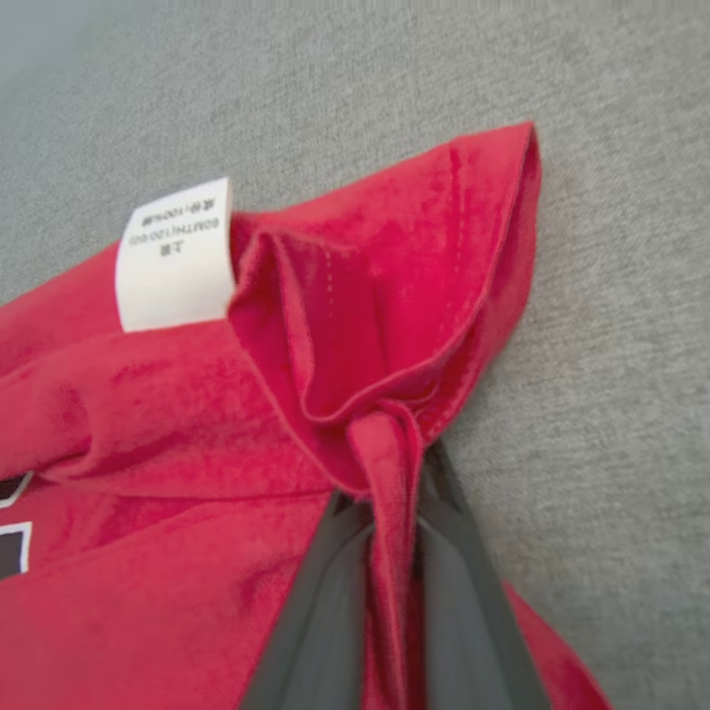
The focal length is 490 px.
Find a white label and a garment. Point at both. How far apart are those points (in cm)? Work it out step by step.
White label: pixel (173, 256), depth ≈ 9.9 cm
Garment: pixel (54, 415), depth ≈ 11.2 cm
Offset in the image plane ≈ 4.7 cm
Depth offset = 11.2 - 9.9 = 1.3 cm
Total distance = √(offset in the image plane² + depth offset²) = √(4.7² + 1.3²) = 4.9 cm
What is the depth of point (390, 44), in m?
0.134
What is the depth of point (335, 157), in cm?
12.7
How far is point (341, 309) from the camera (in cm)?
9.1
